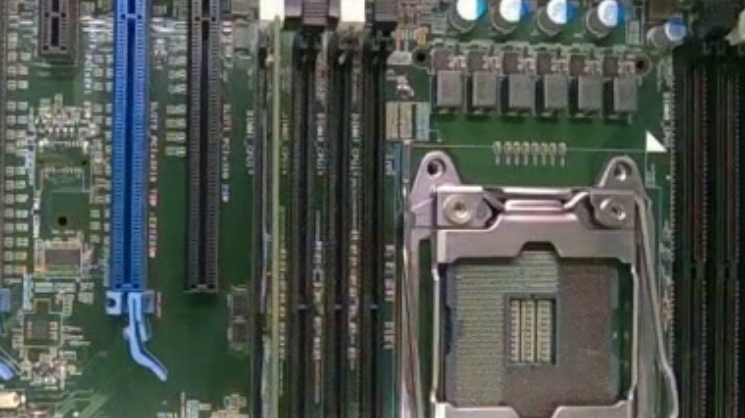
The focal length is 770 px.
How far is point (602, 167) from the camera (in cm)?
23.0
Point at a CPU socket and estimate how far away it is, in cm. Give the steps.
Pixel: (530, 328)
Edges: (398, 331), (661, 326)
Size in the image = √((661 − 398)² + (331 − 326)²) = 263 px
Actual size ≈ 7.9 cm
Depth = focal length × actual size / size in the image = 770 × 7.9 / 263 = 23.1 cm
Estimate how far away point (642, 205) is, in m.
0.227
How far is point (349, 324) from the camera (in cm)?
22.3
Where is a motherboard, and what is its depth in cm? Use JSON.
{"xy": [320, 171], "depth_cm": 22.4}
